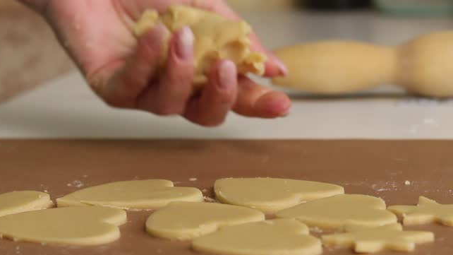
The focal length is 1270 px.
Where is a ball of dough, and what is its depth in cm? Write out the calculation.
Pixel: (208, 39)
Endpoints: (143, 13), (264, 61)
Size in the image = sqrt((264 - 143)^2 + (61 - 13)^2) = 130 px
Actual size ≈ 7.7 cm
Distance = focal length * actual size / size in the image = 1270 * 7.7 / 130 = 75.2 cm
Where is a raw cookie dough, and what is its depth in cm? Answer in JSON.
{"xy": [59, 226], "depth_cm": 61.5}
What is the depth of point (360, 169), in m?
0.717
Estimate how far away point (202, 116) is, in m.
0.767
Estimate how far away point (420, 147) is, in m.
0.760
